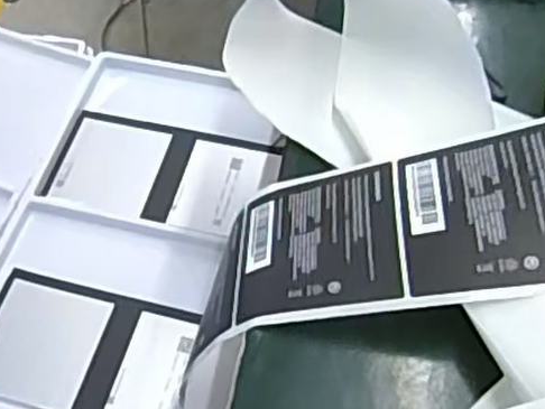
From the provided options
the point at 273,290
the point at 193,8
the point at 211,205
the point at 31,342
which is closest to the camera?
the point at 273,290

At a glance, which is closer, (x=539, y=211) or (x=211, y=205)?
(x=539, y=211)

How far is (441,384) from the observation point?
1.114 feet

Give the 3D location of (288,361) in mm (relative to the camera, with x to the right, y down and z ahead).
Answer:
(7, 69, 344)

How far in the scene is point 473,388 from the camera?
339mm

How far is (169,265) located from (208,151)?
0.11 metres

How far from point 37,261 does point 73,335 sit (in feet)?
0.21

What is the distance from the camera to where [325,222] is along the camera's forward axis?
37.9cm

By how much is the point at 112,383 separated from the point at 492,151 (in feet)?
0.86

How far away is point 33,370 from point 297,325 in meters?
0.21

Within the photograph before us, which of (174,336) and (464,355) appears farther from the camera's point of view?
(174,336)

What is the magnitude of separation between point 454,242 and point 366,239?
39mm

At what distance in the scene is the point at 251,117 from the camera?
1.990 feet

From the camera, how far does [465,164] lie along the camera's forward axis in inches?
14.57

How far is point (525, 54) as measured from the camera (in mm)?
482

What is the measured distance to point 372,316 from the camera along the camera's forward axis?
34.3cm

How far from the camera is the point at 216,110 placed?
2.021 feet

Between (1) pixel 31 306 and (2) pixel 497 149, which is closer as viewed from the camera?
(2) pixel 497 149

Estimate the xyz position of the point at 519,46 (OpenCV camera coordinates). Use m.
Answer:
(0.144, -0.092, 0.487)

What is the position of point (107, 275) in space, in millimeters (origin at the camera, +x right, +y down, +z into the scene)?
(-112, 48, 521)

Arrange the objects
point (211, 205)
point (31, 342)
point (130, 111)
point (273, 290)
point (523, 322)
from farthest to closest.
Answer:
1. point (130, 111)
2. point (211, 205)
3. point (31, 342)
4. point (273, 290)
5. point (523, 322)

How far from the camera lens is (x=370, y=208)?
0.38 meters
